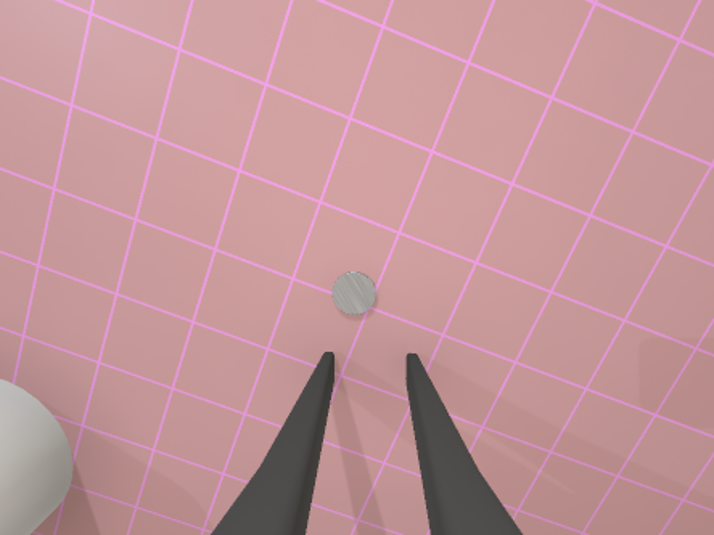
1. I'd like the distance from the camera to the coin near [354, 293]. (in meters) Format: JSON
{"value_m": 0.145}
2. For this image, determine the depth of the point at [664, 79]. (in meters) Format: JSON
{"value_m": 0.122}
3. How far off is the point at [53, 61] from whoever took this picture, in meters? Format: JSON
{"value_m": 0.133}
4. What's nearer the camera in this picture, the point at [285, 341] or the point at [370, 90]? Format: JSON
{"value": "point at [370, 90]"}
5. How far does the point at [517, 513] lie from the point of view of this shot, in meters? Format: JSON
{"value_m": 0.168}
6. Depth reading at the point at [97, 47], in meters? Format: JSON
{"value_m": 0.131}
